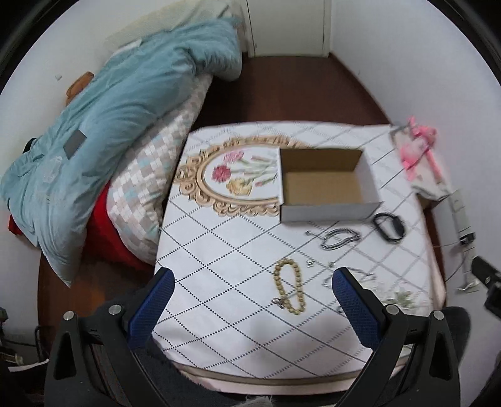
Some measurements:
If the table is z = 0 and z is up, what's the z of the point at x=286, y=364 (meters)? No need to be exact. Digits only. 0.00
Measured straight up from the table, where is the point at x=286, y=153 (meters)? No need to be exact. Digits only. 0.05
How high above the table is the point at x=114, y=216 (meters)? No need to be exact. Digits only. 0.03
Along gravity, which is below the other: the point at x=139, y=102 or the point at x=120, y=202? point at x=120, y=202
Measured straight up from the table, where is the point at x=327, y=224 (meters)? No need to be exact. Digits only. 0.00
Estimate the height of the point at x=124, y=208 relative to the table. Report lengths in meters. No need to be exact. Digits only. 0.03
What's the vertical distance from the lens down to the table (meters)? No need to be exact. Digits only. 0.32
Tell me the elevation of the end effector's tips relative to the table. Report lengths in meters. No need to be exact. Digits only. 0.19
